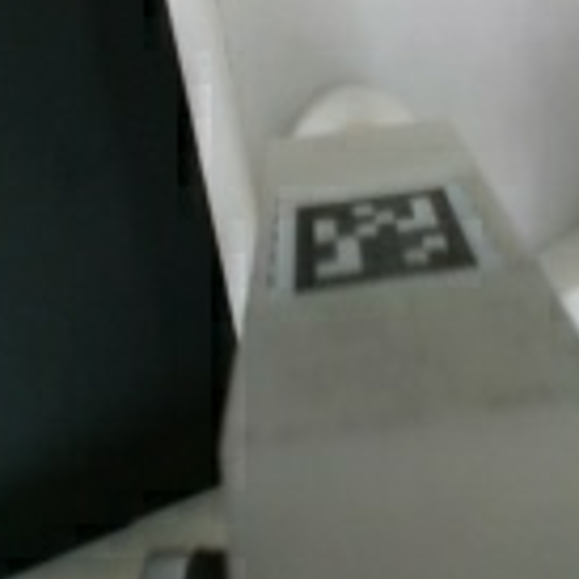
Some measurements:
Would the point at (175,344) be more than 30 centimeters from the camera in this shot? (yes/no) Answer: No
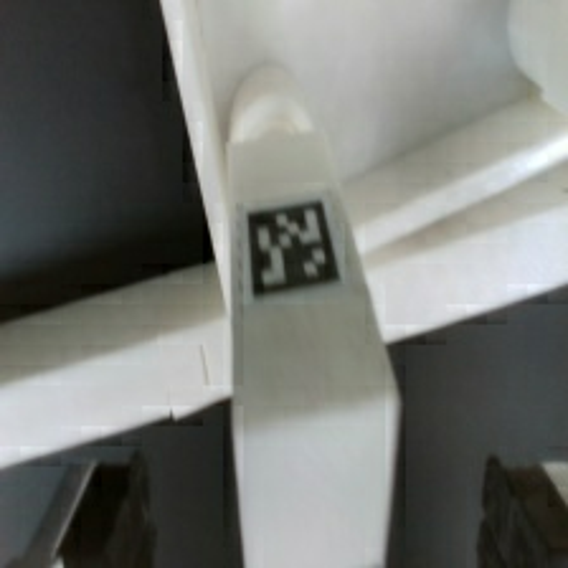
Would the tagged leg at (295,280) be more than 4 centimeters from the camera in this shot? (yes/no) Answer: Yes
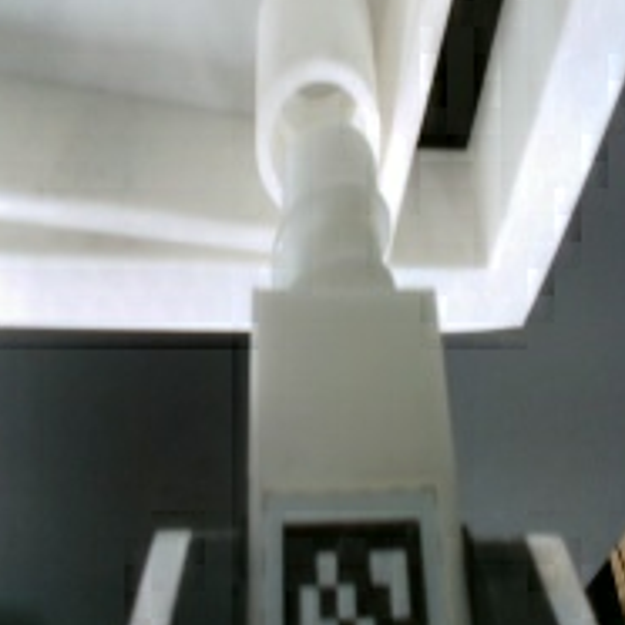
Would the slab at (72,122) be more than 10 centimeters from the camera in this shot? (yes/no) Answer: Yes
